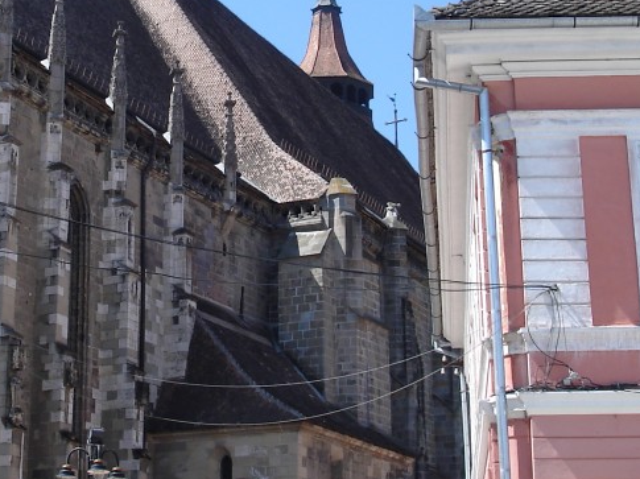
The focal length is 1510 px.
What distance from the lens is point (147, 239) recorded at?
103 feet

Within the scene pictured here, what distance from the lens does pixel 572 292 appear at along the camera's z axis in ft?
37.6

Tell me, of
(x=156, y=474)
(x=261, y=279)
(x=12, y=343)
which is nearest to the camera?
(x=12, y=343)

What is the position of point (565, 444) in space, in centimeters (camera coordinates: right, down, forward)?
(175, 146, 1114)

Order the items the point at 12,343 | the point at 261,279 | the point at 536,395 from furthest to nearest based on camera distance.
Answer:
the point at 261,279, the point at 12,343, the point at 536,395

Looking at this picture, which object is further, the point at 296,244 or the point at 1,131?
the point at 296,244

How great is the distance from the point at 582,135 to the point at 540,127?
1.08 feet

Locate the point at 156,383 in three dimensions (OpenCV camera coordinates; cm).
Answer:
(-333, 293, 3081)

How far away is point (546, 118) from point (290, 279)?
2461 cm

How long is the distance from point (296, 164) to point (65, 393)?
12844 mm

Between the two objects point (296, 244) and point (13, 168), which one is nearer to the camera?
point (13, 168)

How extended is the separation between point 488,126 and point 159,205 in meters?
20.8

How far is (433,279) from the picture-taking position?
21771 mm

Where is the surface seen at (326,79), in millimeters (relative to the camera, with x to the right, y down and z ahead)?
(262, -6247, 59203)

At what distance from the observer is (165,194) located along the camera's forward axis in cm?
3233

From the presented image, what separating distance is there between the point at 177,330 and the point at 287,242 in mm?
5952

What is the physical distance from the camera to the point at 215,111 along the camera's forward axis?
127 feet

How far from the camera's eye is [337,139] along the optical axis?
4589 centimetres

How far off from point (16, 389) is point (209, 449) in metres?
5.93

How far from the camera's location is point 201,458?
3016 centimetres

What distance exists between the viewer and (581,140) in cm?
1186

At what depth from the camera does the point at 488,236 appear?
39.0 feet

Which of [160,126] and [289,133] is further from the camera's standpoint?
[289,133]
